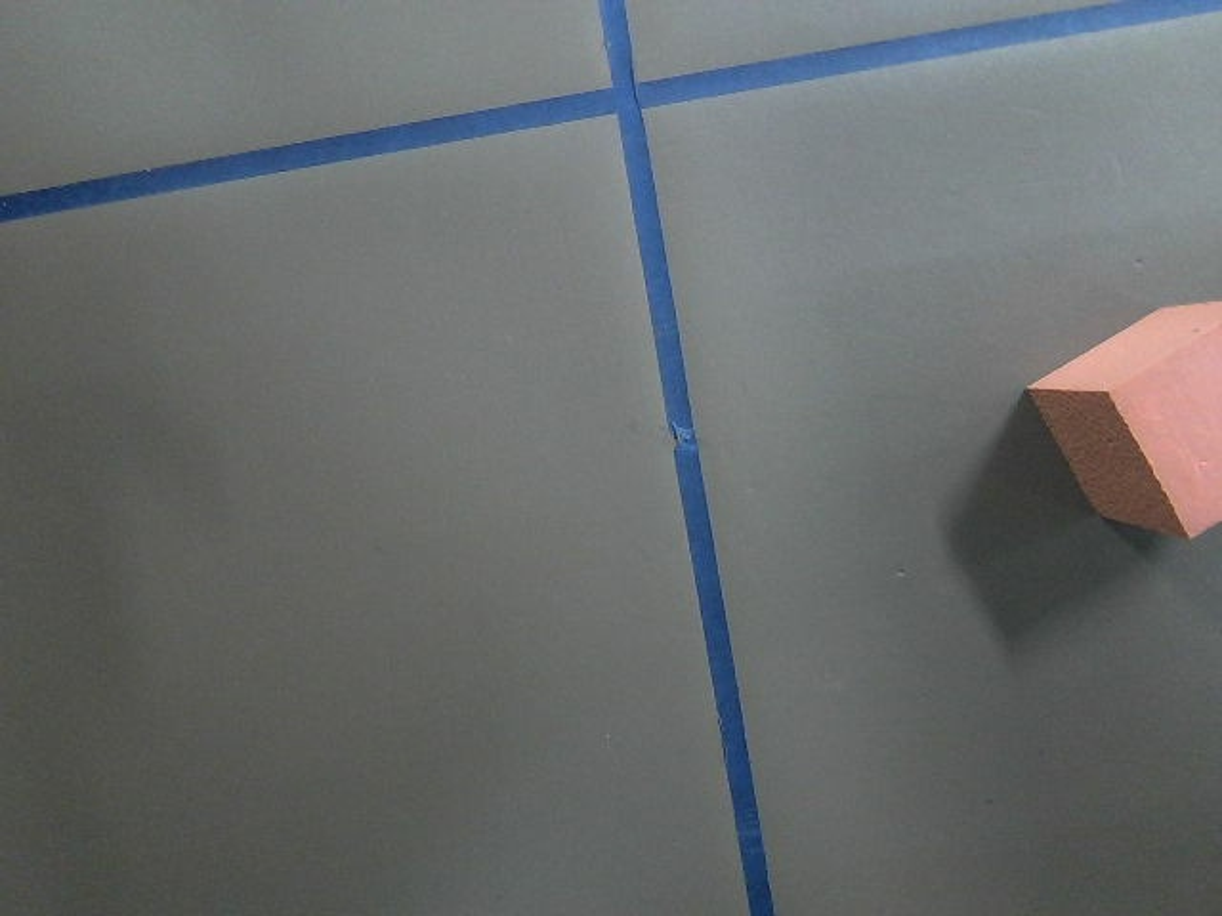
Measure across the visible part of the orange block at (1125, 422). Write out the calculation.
Actual size ≈ 7.4 cm
Edges: (1125, 329), (1125, 521)
Apparent size = 521 − 329 = 192 px
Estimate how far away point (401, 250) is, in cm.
35.0
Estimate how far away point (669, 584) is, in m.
0.358
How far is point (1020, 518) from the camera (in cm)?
35.7
